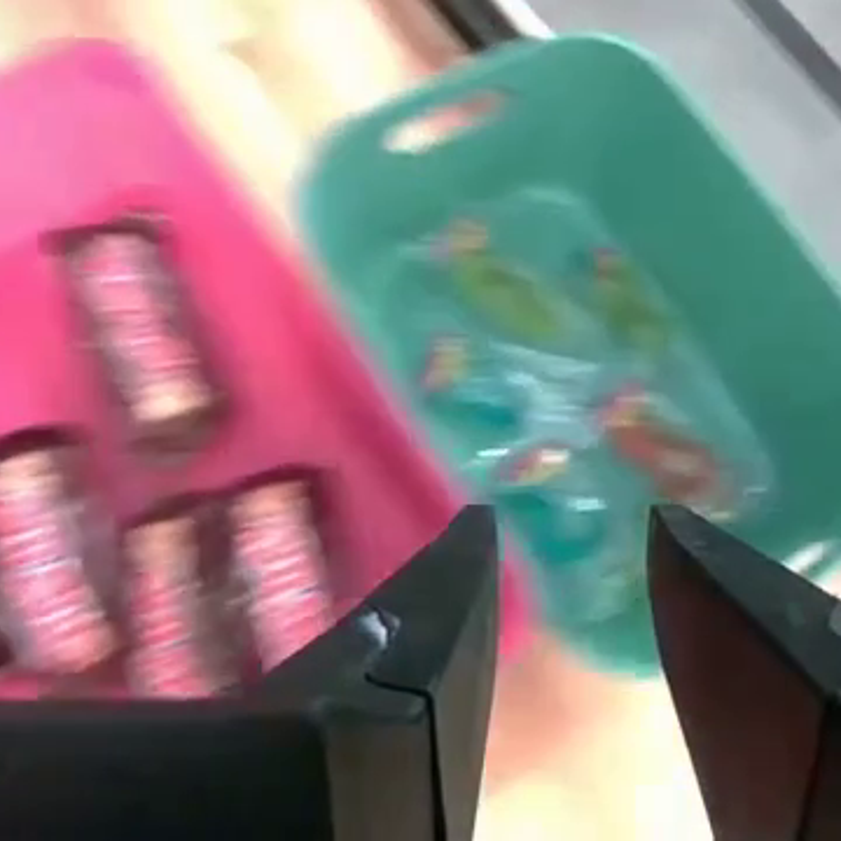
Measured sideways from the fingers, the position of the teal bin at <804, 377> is 9.5cm to the right.
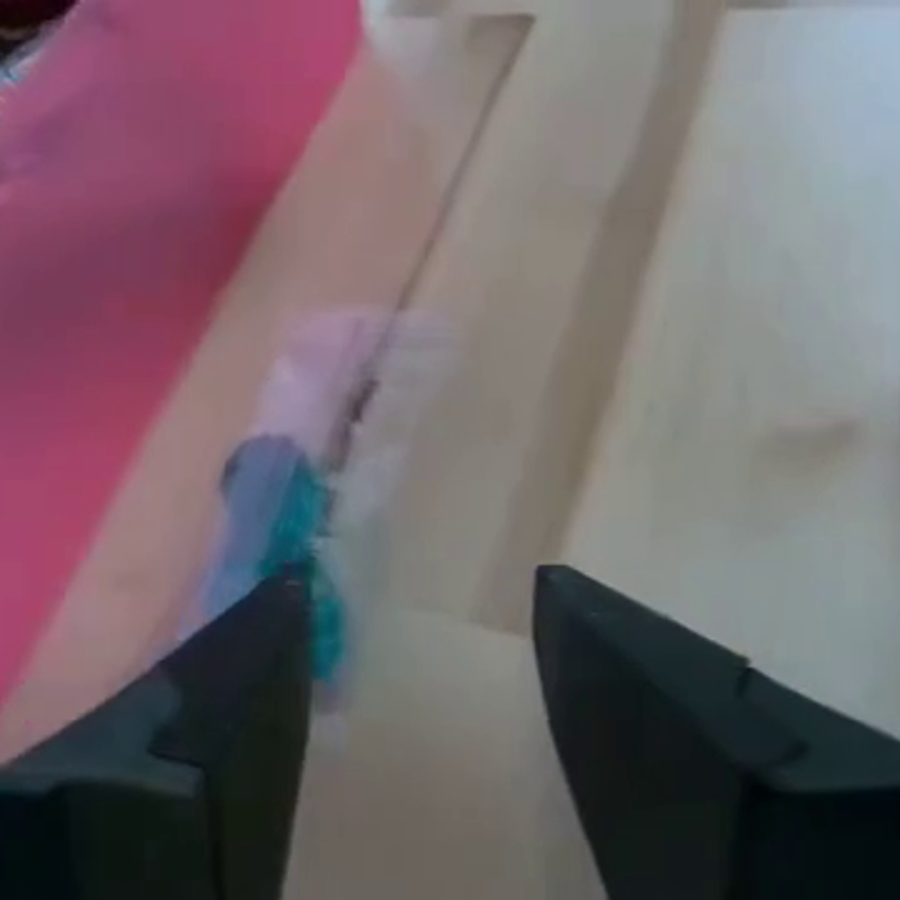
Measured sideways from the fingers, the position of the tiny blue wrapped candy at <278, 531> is 2.3cm to the left.
